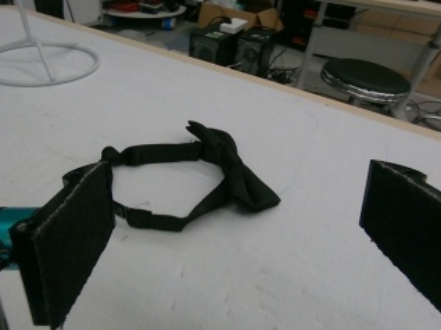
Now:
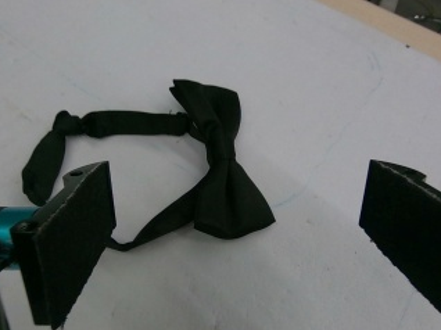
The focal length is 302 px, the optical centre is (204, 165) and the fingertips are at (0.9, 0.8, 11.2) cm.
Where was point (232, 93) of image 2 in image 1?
[226, 133]
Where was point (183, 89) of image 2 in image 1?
[197, 125]
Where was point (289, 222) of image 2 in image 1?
[288, 203]
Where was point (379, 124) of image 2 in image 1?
[326, 145]
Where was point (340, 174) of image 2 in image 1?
[313, 174]
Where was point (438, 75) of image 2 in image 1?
[352, 118]
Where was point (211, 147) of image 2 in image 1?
[224, 160]
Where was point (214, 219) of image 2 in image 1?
[241, 196]
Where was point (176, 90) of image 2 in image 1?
[191, 127]
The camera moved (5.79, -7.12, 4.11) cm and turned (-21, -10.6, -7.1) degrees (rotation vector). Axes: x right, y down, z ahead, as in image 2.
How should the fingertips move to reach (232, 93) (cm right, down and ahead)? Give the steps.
Same point in image 1: (226, 133)
Lens distortion: small
Without the rotation = (226, 133) rotated by (21, 10.6, 7.1) degrees = (302, 15)
Disparity in y = 15 − 93 = -78 px
Pixels from centre = 15 − 165 = -150 px
Depth = (focal length × move down − pixels from centre × move ahead) ÷ disparity = (302 × (-7.12) − (-150) × 4.11) ÷ (-78) = (-2150.24 − (-616.5)) ÷ (-78) = -1533.74 ÷ (-78) = 19.7 cm
Right of the camera = (x − centre x) × depth ÷ focal length = (232 − 204) × 19.7 ÷ 302 = 1.8 cm
Down from the camera = (y − centre y) × depth ÷ focal length = (93 − 165) × 19.7 ÷ 302 = -4.7 cm
From the fingertips = (right, down, depth) − fingertips = (1.8, -4.7, 19.7) − (0.9, 0.8, 11.2) = (0.9, -5.5, 8.5) cm
If I closed now, would that point be between the fingertips? no
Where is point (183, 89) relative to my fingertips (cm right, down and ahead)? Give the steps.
Same point in image 1: (197, 125)
Lens distortion: small
Without the rotation = (197, 125) rotated by (21, 10.6, 7.1) degrees = (270, 2)
Disparity in x = 270 − 183 = 87 px
Pixels from centre = 270 − 204 = 66 px
Depth = (focal length × move right − pixels from centre × move ahead) ÷ disparity = (302 × 5.79 − 66 × 4.11) ÷ 87 = (1748.58 − 271.26) ÷ 87 = 1477.32 ÷ 87 = 17.0 cm
Right of the camera = (x − centre x) × depth ÷ focal length = (183 − 204) × 17.0 ÷ 302 = -1.2 cm
Down from the camera = (y − centre y) × depth ÷ focal length = (89 − 165) × 17.0 ÷ 302 = -4.3 cm
From the fingertips = (right, down, depth) − fingertips = (-1.2, -4.3, 17.0) − (0.9, 0.8, 11.2) = (-2.1, -5.1, 5.8) cm
If I closed now, would that point be between the fingertips? no
